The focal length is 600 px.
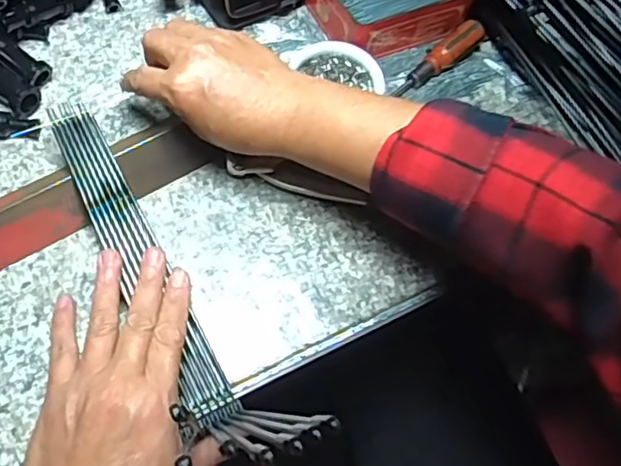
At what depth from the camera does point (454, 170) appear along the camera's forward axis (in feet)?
1.07

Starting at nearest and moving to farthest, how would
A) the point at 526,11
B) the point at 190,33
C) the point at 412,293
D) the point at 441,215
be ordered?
the point at 441,215, the point at 190,33, the point at 412,293, the point at 526,11

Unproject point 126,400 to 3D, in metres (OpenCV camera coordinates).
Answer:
(-0.098, 0.085, 0.322)

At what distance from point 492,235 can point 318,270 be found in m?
0.12

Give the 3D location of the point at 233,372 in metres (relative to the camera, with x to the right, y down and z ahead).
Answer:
(-0.049, 0.081, 0.376)

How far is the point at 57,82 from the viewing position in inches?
17.43

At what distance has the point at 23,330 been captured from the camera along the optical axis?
366mm

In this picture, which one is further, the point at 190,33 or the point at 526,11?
the point at 526,11

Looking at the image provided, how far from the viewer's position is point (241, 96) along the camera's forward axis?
0.36 meters

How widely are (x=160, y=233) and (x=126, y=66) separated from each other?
0.504 feet

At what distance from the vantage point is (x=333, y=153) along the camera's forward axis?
0.36 metres

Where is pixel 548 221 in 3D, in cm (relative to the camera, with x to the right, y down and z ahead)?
(11.3, -0.9, 30.8)

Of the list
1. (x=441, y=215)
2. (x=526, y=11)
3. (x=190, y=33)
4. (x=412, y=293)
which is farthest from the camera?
(x=526, y=11)

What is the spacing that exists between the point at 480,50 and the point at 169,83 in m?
0.29

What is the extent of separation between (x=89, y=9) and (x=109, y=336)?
0.30 m

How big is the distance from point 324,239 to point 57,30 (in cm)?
28.5

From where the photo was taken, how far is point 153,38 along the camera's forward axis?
1.234 ft

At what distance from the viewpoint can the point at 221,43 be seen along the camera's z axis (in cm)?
36.8

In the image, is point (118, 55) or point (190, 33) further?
point (118, 55)

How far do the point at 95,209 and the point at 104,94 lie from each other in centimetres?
11.4

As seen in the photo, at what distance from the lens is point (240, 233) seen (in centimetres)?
41.4

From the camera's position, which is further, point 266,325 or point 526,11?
point 526,11

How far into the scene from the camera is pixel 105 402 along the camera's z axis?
320mm
